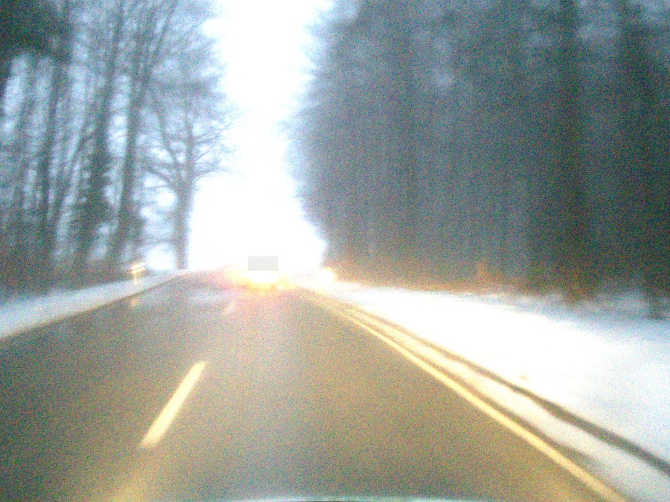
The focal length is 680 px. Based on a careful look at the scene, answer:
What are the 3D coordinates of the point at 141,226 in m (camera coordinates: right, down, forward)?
(-13.89, -1.65, 48.22)

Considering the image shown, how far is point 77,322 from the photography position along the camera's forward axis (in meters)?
14.3

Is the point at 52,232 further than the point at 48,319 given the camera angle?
Yes

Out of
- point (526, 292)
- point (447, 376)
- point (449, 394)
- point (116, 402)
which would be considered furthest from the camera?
point (526, 292)

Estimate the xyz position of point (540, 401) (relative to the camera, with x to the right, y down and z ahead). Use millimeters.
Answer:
(2215, 1547, 7343)

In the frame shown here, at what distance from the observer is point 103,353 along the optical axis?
992cm

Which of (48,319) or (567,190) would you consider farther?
(567,190)

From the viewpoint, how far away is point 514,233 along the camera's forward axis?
769 inches

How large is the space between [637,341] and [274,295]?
21.7m

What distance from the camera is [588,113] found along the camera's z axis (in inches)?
747

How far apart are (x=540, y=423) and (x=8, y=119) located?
1729 cm

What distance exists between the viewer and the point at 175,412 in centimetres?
663

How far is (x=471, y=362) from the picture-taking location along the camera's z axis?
9.85 m

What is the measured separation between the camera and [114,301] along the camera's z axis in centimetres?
1867

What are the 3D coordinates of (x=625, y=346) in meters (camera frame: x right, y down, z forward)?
(3.96, 1.24, 9.26)

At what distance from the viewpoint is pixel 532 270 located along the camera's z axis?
2069 centimetres

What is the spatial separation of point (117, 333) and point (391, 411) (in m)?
7.25

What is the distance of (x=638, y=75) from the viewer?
582 inches

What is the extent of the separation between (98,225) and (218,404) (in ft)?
110

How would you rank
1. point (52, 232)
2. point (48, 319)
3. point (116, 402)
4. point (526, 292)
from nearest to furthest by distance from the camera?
point (116, 402)
point (48, 319)
point (526, 292)
point (52, 232)

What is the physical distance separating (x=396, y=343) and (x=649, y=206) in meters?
5.91

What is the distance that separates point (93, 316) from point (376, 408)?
407 inches

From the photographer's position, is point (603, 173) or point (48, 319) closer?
point (48, 319)
